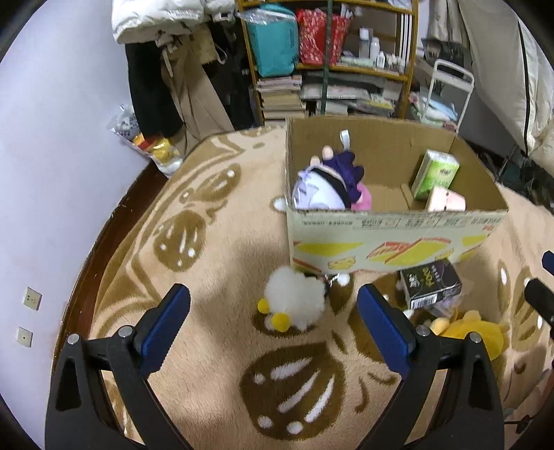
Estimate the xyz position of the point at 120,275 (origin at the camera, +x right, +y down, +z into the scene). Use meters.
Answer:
(-0.237, 0.076, 0.262)

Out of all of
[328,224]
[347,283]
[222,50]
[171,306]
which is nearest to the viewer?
[171,306]

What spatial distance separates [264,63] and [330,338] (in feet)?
3.010

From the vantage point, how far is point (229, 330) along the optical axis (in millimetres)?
205

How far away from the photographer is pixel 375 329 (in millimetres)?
83

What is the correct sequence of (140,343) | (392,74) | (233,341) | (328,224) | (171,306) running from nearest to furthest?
1. (140,343)
2. (171,306)
3. (328,224)
4. (233,341)
5. (392,74)

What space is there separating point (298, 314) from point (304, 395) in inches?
3.70

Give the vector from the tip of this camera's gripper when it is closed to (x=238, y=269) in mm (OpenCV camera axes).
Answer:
(-41, 17, 114)

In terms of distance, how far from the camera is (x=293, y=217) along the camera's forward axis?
0.143 meters

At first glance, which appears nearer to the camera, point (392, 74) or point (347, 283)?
point (347, 283)

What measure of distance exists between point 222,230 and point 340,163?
17.2 centimetres

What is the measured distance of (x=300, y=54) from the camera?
2.174 feet

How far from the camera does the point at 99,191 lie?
30.00 inches

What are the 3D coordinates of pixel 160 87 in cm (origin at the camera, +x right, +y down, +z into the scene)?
(-45.2, -55.3, 62.9)

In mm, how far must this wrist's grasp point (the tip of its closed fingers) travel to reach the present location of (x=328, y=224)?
55

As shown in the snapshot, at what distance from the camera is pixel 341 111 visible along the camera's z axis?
0.853 m

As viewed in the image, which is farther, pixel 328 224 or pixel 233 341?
pixel 233 341

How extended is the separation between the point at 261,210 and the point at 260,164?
98 mm

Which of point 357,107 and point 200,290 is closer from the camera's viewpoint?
point 200,290

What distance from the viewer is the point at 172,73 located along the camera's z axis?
0.617 metres

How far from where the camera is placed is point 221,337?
20.1 centimetres

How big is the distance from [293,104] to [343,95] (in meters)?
0.233

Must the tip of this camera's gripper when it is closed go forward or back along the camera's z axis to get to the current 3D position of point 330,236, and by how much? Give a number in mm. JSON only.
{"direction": "forward", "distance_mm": 29}

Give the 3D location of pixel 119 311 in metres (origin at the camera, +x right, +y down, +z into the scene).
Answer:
(-0.227, 0.126, 0.236)

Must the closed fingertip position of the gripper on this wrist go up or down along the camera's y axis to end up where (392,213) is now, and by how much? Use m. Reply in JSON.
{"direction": "up", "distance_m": 0.043}

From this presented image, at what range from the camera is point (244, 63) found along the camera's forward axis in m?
0.787

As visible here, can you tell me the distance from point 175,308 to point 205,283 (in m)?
0.162
